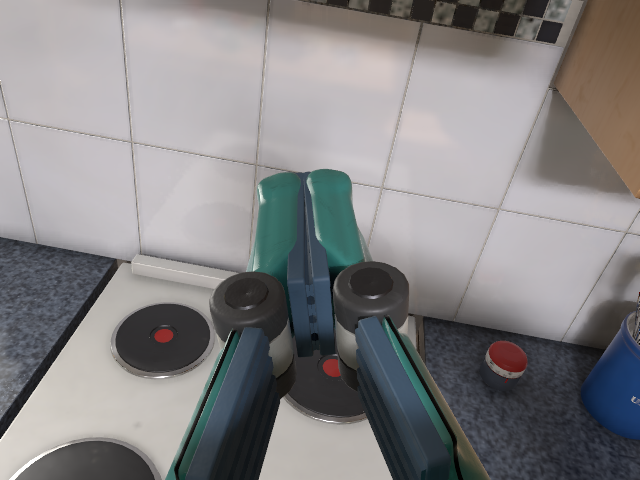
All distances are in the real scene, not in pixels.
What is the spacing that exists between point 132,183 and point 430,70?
50.7 centimetres

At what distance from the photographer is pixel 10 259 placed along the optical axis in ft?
3.06

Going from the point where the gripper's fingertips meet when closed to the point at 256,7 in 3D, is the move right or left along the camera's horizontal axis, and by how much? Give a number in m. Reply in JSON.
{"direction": "left", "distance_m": 0.080}

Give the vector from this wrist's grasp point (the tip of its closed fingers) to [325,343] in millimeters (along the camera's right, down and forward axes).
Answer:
(4, 24, -20)

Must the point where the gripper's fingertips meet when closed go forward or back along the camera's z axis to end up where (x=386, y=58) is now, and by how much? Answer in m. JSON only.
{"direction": "forward", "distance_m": 0.565}

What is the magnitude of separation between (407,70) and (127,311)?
58.3 cm

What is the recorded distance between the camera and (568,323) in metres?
0.93

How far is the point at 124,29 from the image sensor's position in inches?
28.36

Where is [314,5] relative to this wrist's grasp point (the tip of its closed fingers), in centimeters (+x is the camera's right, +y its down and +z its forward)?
(-0.4, -30.2, 53.7)

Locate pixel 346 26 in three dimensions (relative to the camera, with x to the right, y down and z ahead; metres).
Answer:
(0.035, -0.279, 0.684)

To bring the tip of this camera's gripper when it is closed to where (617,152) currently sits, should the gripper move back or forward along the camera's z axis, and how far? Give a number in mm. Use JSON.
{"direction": "forward", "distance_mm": 366}

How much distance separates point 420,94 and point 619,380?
1.685 ft

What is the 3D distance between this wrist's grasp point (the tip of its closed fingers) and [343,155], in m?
0.67

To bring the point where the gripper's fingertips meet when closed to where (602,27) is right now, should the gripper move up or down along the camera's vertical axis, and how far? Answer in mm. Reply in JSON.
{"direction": "up", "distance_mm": 237}

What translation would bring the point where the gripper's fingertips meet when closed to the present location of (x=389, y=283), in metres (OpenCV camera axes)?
(0.016, 0.009, -0.036)

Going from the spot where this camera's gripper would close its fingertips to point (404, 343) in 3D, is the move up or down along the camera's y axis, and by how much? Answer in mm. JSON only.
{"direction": "down", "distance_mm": 19}

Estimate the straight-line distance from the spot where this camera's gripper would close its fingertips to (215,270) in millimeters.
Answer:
823

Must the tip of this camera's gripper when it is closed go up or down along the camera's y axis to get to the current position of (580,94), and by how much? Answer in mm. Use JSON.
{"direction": "up", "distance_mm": 169}

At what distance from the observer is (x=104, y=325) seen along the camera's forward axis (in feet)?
2.75

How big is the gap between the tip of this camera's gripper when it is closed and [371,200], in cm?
70.3
